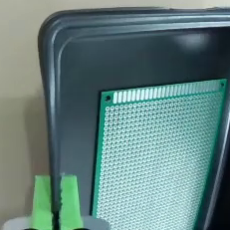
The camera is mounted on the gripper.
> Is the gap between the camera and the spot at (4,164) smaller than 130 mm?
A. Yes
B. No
B
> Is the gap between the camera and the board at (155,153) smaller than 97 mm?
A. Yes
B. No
B
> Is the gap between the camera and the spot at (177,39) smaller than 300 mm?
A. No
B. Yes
B
